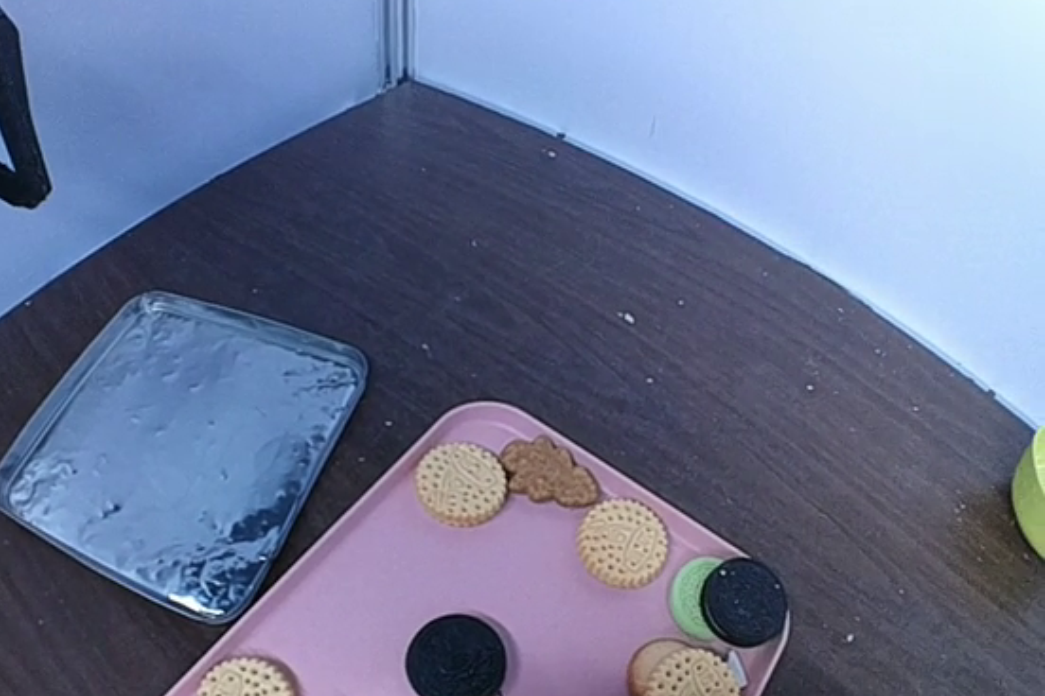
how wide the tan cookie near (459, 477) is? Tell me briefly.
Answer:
Close to 4.6 centimetres.
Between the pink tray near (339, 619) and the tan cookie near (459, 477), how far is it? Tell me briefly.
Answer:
Somewhere around 9.5 centimetres.
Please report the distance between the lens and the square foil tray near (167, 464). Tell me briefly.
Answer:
Its depth is about 34.2 centimetres.
